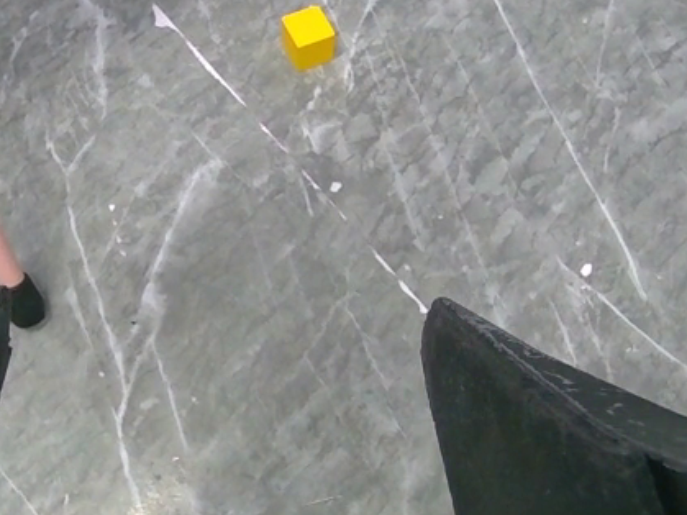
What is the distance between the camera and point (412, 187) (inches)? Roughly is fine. 16 in
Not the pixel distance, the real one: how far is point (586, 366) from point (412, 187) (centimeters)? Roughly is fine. 13 cm
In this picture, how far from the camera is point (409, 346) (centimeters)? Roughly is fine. 38 cm
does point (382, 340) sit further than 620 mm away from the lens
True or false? False
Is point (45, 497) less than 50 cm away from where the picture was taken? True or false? True
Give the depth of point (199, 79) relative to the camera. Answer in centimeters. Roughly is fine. 43 cm
